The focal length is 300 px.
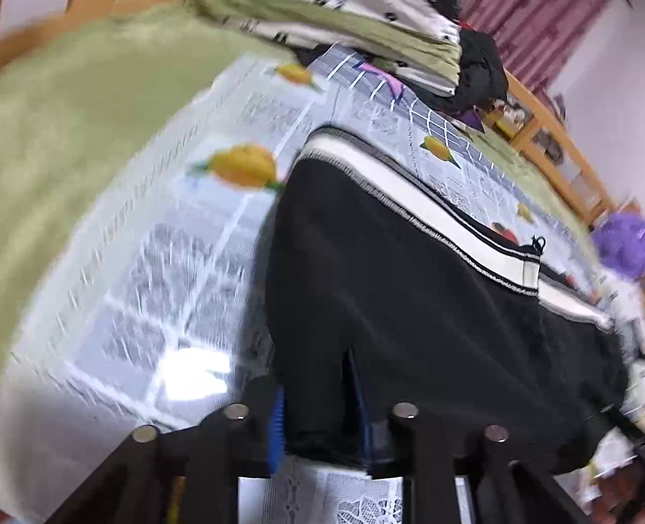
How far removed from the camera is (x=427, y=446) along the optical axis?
6.1cm

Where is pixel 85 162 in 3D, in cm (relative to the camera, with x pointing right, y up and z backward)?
(-15.7, 6.9, -14.9)

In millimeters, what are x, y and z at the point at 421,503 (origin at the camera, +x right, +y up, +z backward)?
(20, -48, -44)

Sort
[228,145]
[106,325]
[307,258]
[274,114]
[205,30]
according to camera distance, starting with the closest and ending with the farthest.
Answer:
[106,325]
[307,258]
[228,145]
[274,114]
[205,30]

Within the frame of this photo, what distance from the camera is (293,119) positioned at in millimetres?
296

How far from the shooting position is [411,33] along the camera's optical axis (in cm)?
47.8

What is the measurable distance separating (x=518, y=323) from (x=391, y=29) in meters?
0.585

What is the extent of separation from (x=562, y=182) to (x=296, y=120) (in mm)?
1378

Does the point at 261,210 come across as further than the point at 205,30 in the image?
No

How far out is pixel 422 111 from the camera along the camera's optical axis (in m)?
0.555

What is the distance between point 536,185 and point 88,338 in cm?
121.3

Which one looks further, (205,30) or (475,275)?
(205,30)

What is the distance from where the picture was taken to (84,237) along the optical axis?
12.3 centimetres

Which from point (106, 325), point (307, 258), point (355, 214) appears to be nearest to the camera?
point (106, 325)

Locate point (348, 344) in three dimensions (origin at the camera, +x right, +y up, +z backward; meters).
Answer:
(0.011, -0.035, -0.125)

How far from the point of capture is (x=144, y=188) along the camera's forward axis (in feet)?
0.528

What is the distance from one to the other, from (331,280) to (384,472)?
96mm

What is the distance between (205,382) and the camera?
0.116 m

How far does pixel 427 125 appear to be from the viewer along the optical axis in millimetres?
540

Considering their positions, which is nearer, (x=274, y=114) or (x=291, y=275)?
(x=291, y=275)

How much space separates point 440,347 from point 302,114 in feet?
0.907

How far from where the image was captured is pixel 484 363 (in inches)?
6.90

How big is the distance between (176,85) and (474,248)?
1.111 ft
